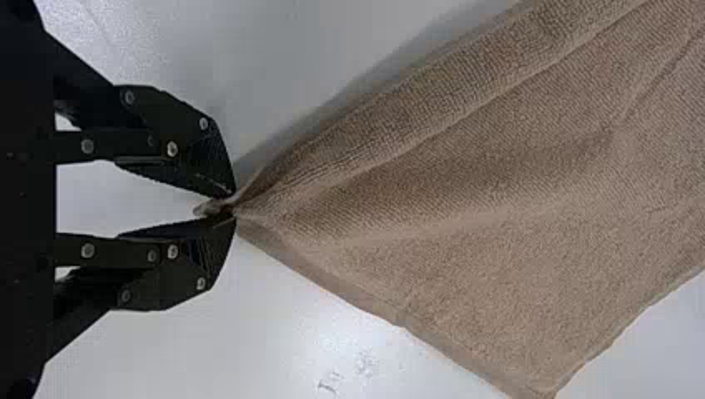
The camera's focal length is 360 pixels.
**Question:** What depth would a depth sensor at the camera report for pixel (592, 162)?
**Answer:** Looks like 0.239 m.

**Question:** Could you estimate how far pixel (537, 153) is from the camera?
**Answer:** Approximately 0.233 m.

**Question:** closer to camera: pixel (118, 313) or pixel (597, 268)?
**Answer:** Pixel (118, 313) is closest.

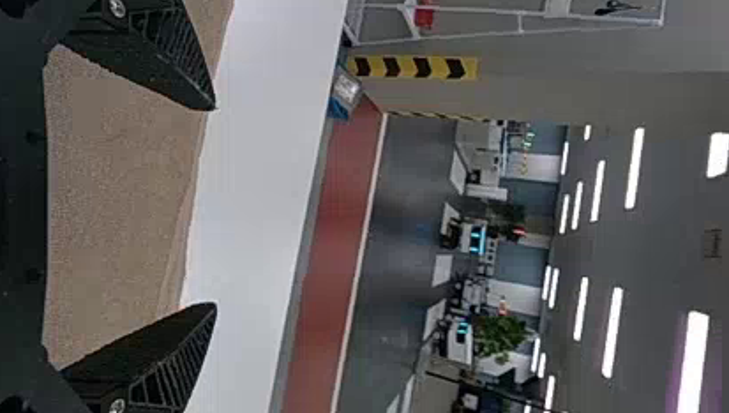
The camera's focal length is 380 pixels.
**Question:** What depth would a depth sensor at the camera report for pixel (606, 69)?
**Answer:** Looks like 1.830 m.

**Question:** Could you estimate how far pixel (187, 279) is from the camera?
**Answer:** Approximately 0.389 m.

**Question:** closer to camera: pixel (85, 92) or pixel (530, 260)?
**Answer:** Pixel (85, 92) is closest.

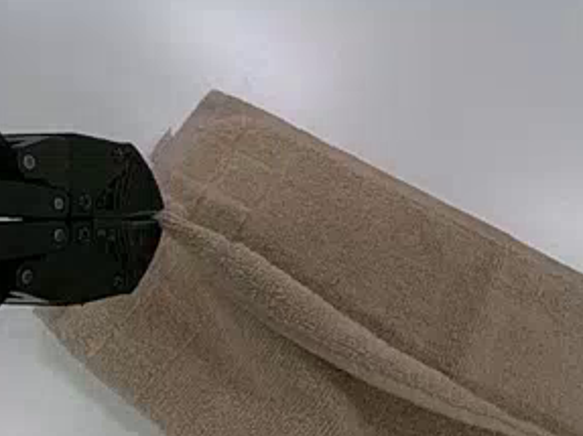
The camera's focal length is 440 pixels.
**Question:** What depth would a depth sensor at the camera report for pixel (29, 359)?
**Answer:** Looks like 0.231 m.

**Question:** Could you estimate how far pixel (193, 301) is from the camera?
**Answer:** Approximately 0.249 m.

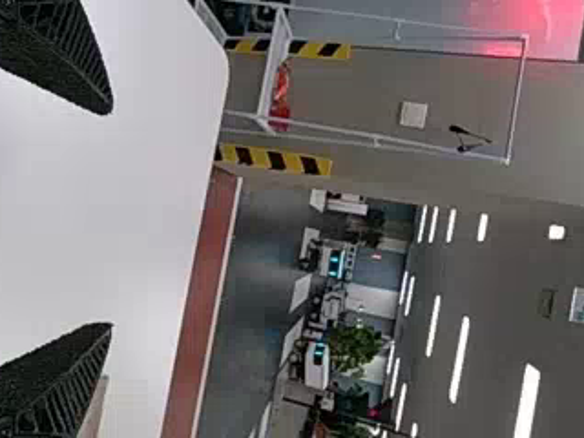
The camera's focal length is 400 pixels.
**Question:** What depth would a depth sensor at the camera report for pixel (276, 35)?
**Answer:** Looks like 1.831 m.

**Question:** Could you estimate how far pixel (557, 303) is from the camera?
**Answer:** Approximately 3.429 m.

